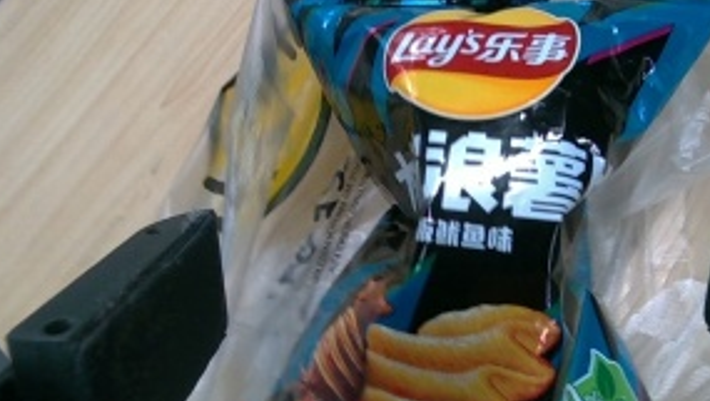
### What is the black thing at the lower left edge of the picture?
A gripper finger

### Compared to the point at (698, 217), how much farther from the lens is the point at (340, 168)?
5.0 centimetres.

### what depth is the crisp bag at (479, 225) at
14.1 centimetres.

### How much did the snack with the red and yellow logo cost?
Can't tell from the photo

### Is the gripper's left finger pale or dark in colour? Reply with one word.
Dark

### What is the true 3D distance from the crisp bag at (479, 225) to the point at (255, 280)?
15.5 centimetres.

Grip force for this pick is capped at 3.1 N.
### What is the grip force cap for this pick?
The grip force is capped at 3.1 N.

